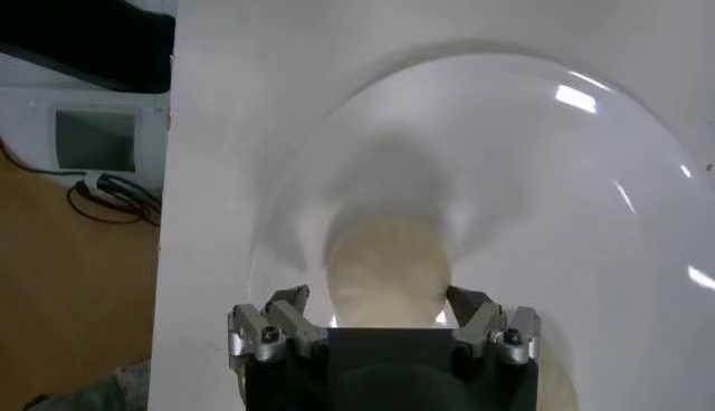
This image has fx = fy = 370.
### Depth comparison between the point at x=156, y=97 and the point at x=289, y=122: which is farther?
the point at x=156, y=97

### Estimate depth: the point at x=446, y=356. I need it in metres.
approximately 0.148 metres

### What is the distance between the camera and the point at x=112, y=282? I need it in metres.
approximately 0.995 metres

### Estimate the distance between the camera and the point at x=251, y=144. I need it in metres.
approximately 0.265 metres

